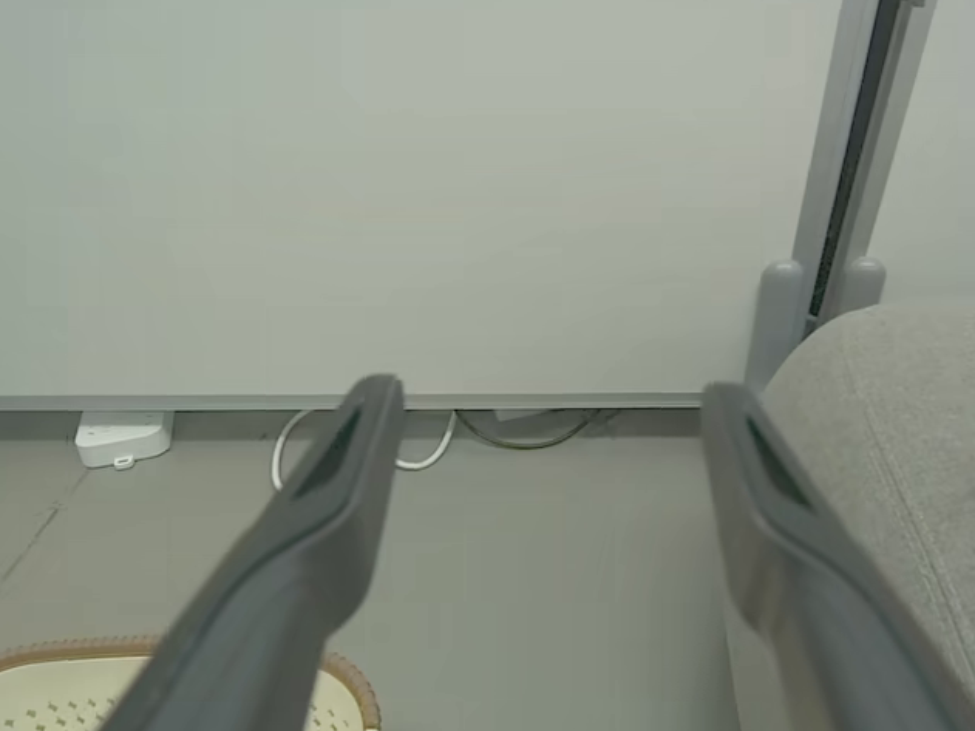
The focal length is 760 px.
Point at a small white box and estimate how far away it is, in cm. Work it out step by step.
Position in the image: (125, 435)
Opposite edges: (74, 440), (170, 440)
Span in pixels = 170 − 74 = 96 px
Physical span ≈ 9.9 cm
Distance = focal length × physical span ÷ span in pixels = 760 × 9.9 ÷ 96 = 78.4 cm
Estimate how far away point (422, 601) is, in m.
0.69
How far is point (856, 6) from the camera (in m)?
0.59
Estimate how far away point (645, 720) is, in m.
0.60
